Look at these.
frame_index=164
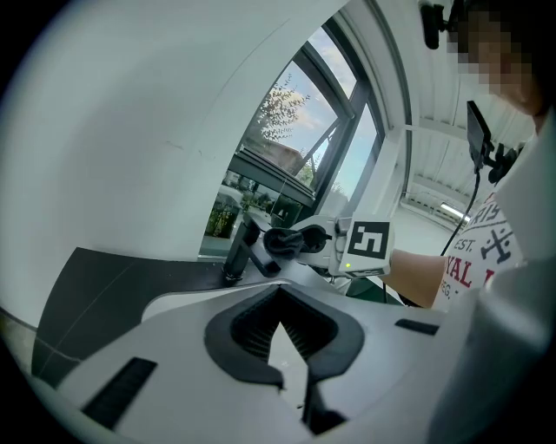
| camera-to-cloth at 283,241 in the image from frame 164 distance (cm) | 20.8 |
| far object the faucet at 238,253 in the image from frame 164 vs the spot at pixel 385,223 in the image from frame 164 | faucet at 238,253 in the image from frame 164 |
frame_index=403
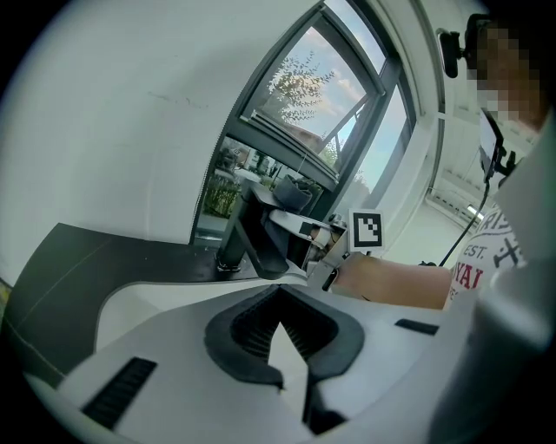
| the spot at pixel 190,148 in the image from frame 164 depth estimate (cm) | 23.3 |
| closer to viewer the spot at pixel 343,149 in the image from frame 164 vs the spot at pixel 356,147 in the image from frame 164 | spot at pixel 343,149 in the image from frame 164 |
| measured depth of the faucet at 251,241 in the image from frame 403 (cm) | 17.7 |
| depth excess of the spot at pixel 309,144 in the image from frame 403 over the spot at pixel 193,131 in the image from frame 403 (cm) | 47.3 |
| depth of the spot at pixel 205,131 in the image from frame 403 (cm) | 19.0 |
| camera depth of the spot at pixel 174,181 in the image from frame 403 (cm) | 20.6 |
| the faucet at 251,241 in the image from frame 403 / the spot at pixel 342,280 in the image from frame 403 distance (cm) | 16.2 |
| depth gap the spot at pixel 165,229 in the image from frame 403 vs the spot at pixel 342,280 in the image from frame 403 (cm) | 4.1 |
